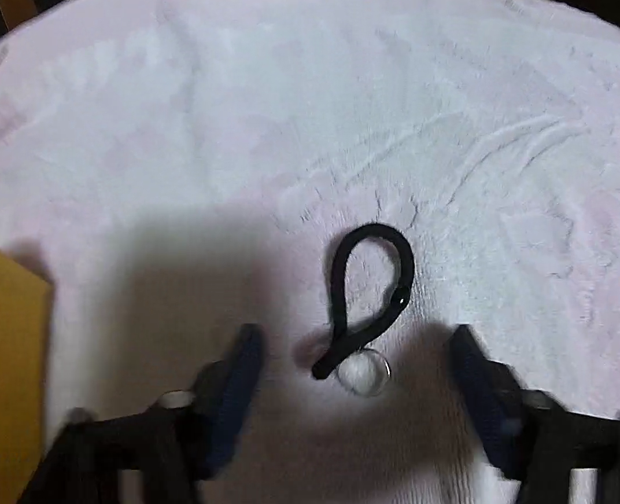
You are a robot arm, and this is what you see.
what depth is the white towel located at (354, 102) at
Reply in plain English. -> In this image, the depth of the white towel located at (354, 102) is roughly 0.206 m.
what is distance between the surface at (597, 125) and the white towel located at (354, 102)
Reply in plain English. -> In the real scene, the surface at (597, 125) and the white towel located at (354, 102) are separated by 0.179 m, point to point.
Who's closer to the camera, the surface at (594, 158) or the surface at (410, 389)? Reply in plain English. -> In this photo, of the surface at (594, 158) and the surface at (410, 389), the one closer to the camera is the surface at (410, 389).
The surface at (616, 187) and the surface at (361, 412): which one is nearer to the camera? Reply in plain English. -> Weighing the surface at (616, 187) against the surface at (361, 412) for camera distance, the nearer is the surface at (361, 412).
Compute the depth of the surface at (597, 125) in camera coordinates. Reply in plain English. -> Looking through the camera, the surface at (597, 125) is about 0.180 m away.
